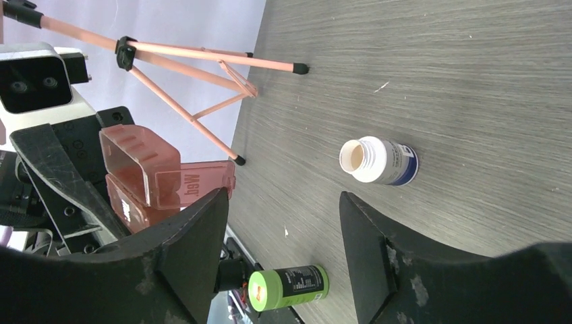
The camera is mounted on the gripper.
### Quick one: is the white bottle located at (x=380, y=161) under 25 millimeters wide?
nope

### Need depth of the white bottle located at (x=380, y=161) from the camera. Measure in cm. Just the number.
29.6

